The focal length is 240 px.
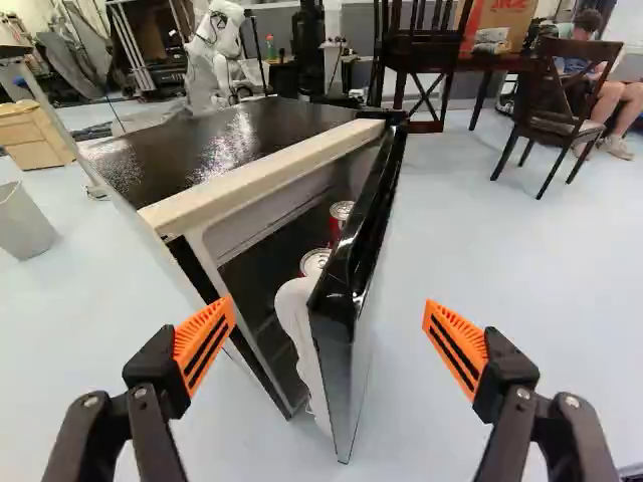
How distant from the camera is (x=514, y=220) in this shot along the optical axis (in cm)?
150.8

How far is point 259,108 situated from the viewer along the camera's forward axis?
56.1cm

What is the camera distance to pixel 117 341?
1013 mm

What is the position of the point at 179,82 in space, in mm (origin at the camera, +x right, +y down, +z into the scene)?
(-3132, -3455, 4854)

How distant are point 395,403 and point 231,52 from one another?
9.305ft

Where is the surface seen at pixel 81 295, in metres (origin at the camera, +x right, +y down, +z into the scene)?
(-1.287, 0.233, 1.207)

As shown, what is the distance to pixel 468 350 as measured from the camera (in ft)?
0.414

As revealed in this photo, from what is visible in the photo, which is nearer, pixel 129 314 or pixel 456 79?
pixel 129 314

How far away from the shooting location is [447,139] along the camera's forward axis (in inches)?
102.13

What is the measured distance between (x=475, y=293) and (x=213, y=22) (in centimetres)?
269.1

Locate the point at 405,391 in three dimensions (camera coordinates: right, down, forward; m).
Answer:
(0.256, 0.488, 0.828)

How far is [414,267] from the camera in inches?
49.21

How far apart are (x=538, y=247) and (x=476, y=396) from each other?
5.328 feet

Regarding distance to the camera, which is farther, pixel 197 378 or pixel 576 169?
pixel 576 169

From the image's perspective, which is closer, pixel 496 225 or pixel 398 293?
pixel 398 293

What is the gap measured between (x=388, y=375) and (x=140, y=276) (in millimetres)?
1351

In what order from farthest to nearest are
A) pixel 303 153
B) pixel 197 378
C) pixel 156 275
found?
1. pixel 156 275
2. pixel 303 153
3. pixel 197 378

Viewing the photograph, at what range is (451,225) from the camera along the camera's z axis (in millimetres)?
1496

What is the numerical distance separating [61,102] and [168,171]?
812.9 cm

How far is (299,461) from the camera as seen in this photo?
70.4 cm

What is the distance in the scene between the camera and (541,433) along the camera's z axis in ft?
0.331

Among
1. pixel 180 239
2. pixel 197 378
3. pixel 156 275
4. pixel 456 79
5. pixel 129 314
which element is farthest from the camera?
pixel 456 79

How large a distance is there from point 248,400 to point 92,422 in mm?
893
